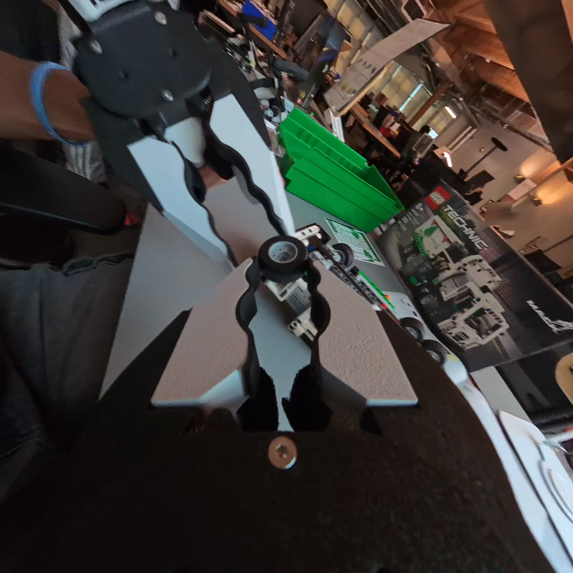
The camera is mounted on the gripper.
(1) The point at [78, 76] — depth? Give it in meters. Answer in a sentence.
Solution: The distance between the lens and the point at [78, 76] is 0.135 m.
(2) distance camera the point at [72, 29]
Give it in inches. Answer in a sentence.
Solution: The point at [72, 29] appears at a camera distance of 19.4 in.
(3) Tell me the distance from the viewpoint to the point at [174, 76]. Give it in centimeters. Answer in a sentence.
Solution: From the viewpoint of this photo, the point at [174, 76] is 14.1 cm away.
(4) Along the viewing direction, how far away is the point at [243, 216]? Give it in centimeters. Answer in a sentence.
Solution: The distance from the camera to the point at [243, 216] is 36.5 cm.
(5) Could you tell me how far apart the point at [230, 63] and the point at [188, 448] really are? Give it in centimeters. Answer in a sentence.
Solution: The real-world distance between the point at [230, 63] and the point at [188, 448] is approximately 19.9 cm.
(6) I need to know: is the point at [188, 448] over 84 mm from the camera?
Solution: no
